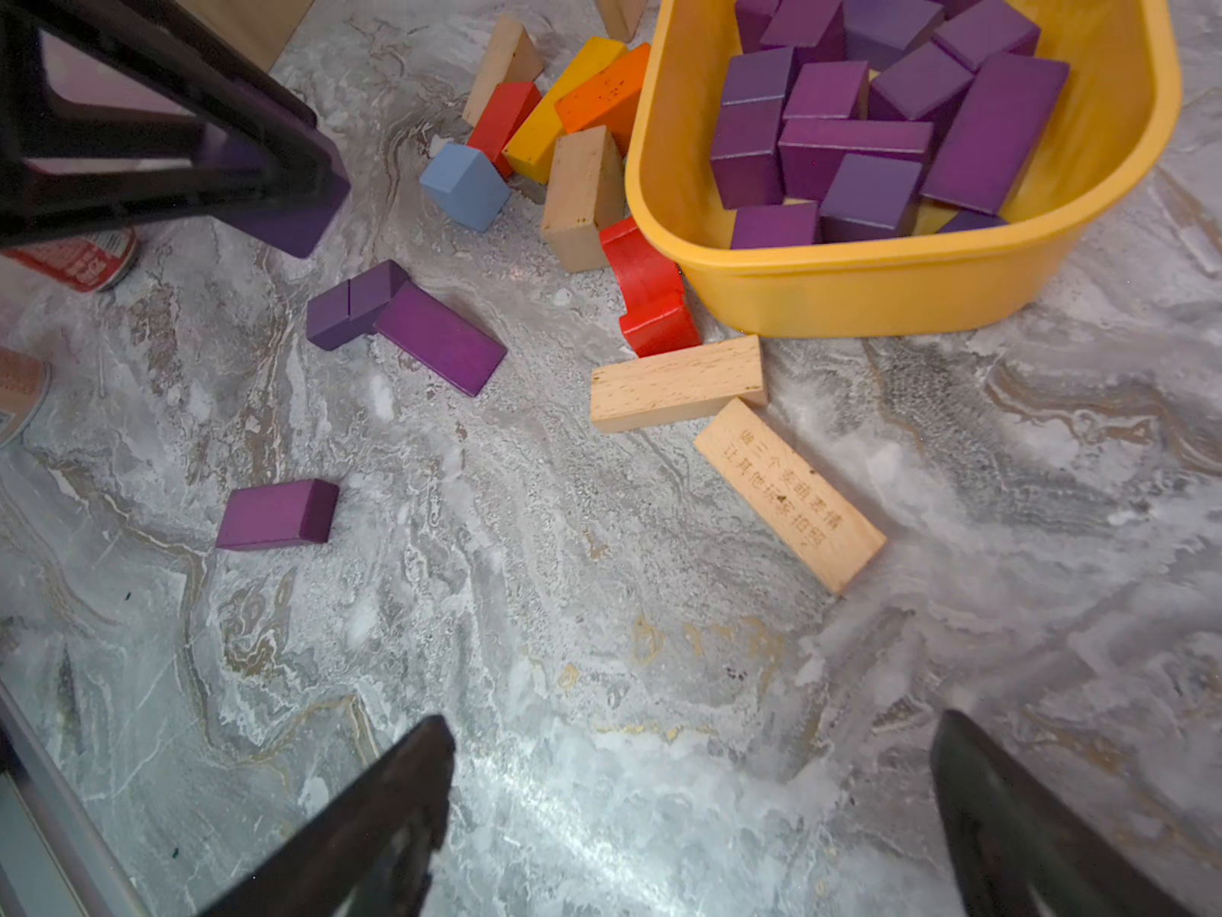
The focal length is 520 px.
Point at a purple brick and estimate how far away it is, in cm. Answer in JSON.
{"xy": [991, 141], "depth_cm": 18.8}
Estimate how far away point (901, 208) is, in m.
0.187
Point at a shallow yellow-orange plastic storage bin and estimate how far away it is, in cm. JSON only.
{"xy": [920, 284], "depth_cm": 16.3}
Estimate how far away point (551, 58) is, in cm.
34.7
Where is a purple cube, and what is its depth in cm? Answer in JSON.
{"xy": [767, 227], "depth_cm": 20.2}
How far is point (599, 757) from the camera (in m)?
0.187
